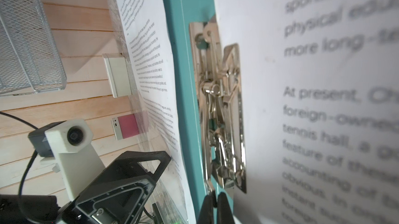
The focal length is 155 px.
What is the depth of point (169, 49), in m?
0.120
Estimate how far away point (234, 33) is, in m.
0.060
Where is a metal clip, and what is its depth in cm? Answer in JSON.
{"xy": [221, 103], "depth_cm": 7.5}
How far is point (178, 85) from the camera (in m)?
0.123
